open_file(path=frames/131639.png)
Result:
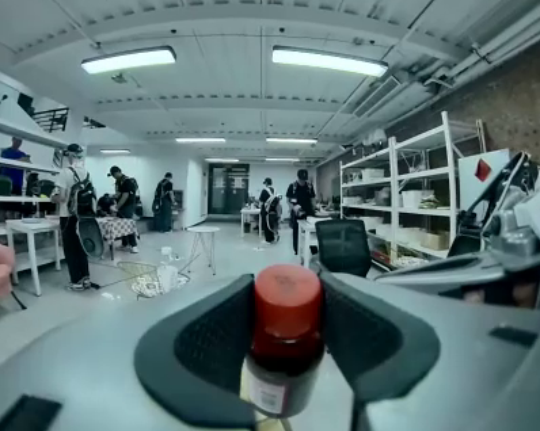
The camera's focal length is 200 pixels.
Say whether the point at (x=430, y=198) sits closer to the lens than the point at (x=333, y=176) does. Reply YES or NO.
YES

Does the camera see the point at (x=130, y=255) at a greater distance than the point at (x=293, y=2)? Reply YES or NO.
YES

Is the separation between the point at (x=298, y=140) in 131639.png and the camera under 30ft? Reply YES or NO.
YES

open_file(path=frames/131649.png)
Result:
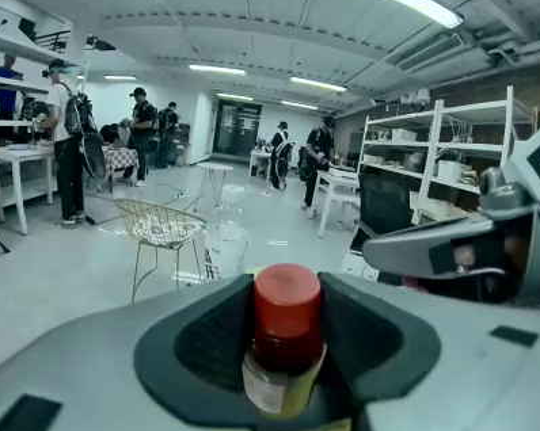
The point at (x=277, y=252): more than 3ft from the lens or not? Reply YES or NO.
YES

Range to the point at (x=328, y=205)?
Somewhere near 8.2ft.

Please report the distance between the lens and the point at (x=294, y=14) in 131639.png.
Estimated at 4.2ft.

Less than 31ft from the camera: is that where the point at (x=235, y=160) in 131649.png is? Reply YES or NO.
YES

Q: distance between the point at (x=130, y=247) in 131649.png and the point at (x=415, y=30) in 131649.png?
Close to 13.7ft.

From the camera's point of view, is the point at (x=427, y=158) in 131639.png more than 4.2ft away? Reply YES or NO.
YES

